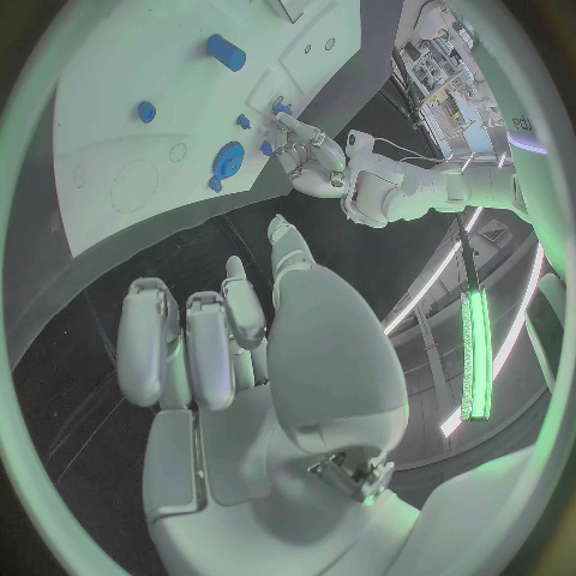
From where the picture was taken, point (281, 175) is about 51.4cm away.
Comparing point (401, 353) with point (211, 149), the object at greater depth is point (401, 353).
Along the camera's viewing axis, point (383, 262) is 104.5cm out.
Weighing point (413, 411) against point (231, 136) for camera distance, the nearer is point (231, 136).
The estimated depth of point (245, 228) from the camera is 92.3cm.
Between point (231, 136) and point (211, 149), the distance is 3.6cm.
